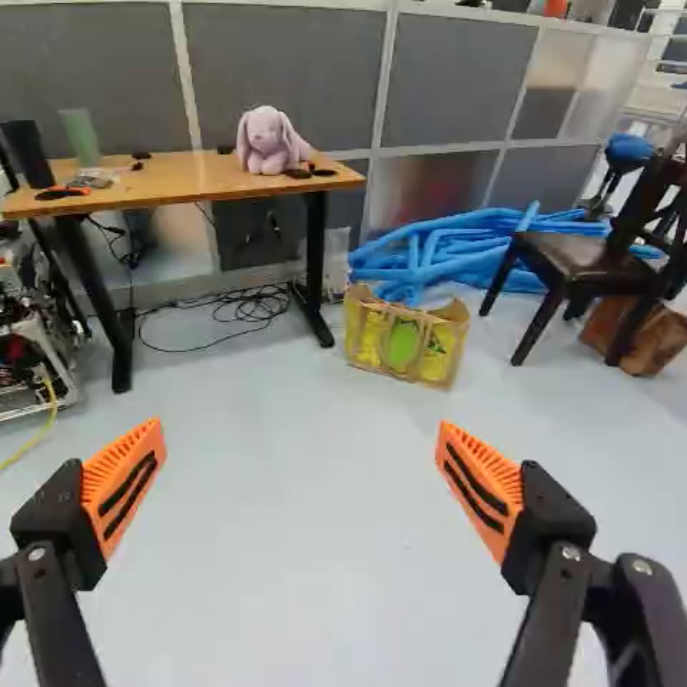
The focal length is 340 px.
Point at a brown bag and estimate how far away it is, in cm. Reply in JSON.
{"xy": [643, 339], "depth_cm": 140.6}
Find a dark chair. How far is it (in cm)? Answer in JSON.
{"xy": [573, 258], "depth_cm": 131.4}
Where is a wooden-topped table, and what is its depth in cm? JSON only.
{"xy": [165, 188], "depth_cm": 103.6}
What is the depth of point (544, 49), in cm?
167.1
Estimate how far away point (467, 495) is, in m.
0.15
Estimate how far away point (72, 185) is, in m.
1.01
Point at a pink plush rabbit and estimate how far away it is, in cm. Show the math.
Position in the image: (269, 140)
Edge pixels: (242, 167), (293, 125)
Apparent span = √((293 - 242)² + (167 - 125)²) = 66 px
Real span ≈ 21.1 cm
Depth = focal length · real span / apparent span = 340 · 21.1 / 66 = 108.7 cm
